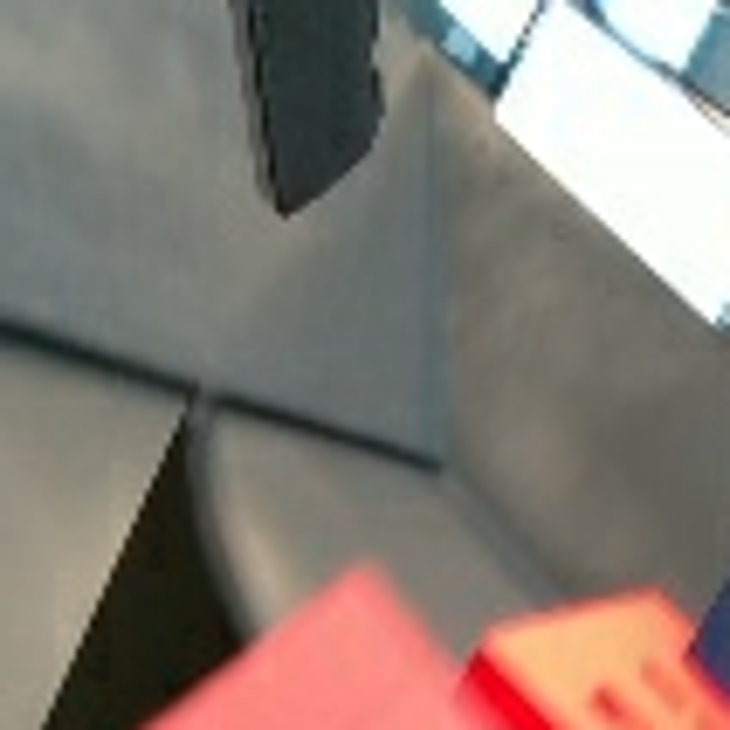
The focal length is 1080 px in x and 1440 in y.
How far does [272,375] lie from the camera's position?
50.3 centimetres

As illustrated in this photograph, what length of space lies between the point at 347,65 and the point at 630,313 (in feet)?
1.57

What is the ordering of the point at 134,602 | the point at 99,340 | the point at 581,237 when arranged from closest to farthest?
the point at 134,602, the point at 99,340, the point at 581,237

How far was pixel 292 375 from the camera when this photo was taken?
0.52 metres

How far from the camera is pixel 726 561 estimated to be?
1.855ft

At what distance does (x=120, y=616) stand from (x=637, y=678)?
22.0 centimetres

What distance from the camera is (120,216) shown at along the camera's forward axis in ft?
1.43

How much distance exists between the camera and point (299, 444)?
505 mm

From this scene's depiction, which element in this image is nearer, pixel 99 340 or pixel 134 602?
pixel 134 602

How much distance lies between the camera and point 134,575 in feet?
0.65

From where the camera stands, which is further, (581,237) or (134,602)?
(581,237)

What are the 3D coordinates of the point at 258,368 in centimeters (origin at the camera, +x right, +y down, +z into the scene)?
(-4.7, 0.2, 49.6)

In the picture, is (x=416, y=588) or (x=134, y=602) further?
(x=416, y=588)

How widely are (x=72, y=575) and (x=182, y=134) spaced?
218mm

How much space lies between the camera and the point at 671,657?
41.7cm

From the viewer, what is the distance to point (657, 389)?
603mm

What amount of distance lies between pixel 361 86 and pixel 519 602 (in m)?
0.40

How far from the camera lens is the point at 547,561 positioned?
0.61 metres

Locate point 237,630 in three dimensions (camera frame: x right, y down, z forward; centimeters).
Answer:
(-2.2, 3.4, 18.5)

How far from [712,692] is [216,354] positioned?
0.23 m

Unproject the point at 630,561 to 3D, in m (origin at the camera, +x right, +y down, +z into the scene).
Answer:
(0.148, 0.082, 0.587)

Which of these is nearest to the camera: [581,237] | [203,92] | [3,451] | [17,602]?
[17,602]
